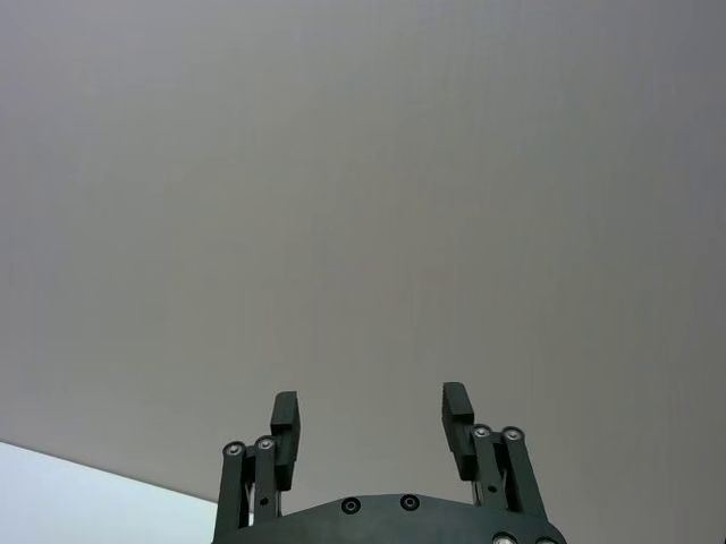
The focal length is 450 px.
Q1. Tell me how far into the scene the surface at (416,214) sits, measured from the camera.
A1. Approx. 30.7 centimetres.

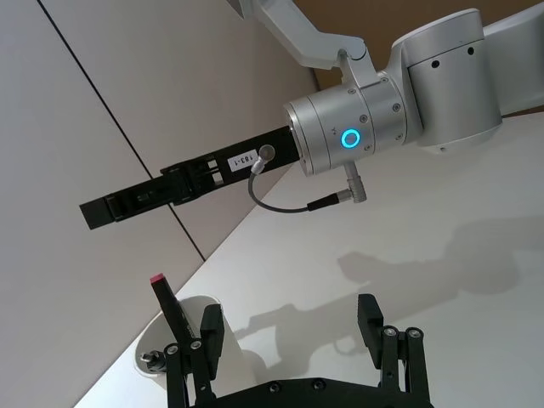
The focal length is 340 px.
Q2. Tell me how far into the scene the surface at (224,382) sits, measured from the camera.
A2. Approx. 28.3 centimetres.

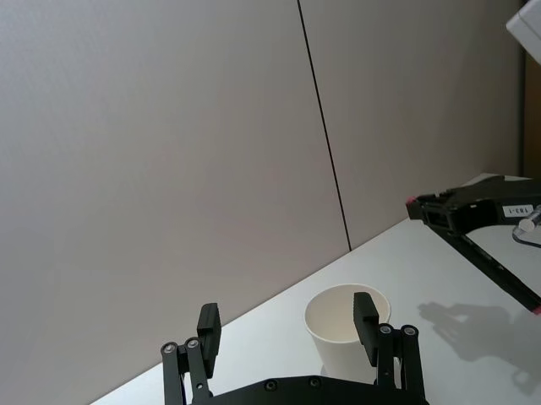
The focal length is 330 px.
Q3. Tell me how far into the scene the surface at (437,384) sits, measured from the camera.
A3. Approx. 34.8 centimetres.

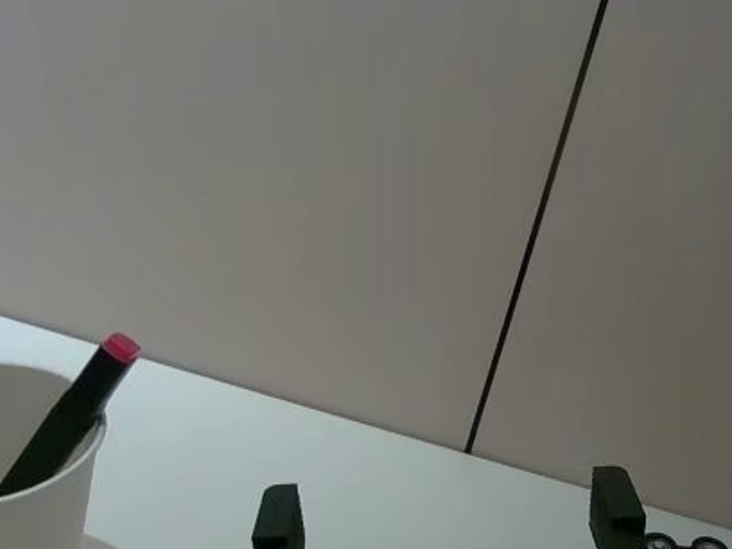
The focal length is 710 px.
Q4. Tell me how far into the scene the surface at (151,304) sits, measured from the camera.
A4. Approx. 50.6 centimetres.

